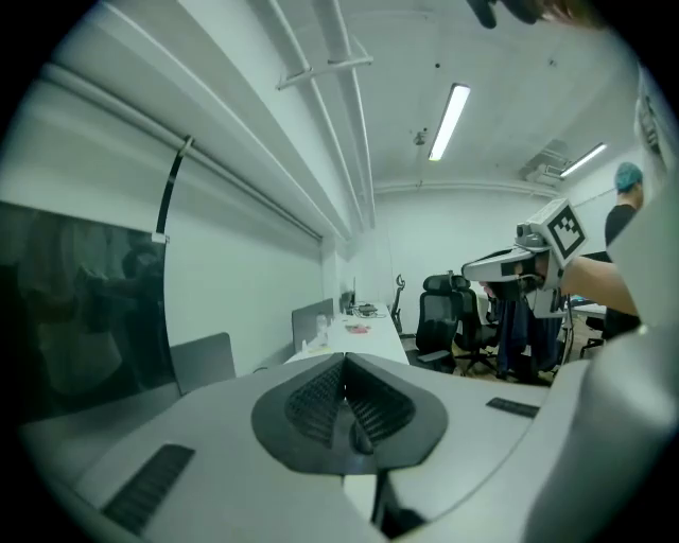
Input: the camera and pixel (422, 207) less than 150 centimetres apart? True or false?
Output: false
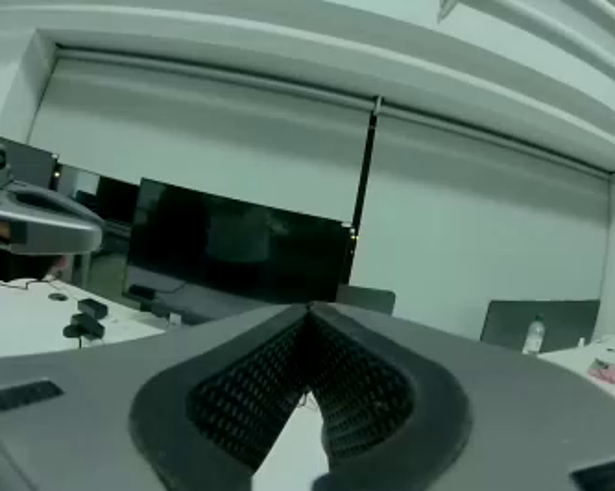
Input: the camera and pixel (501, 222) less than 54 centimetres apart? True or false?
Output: false
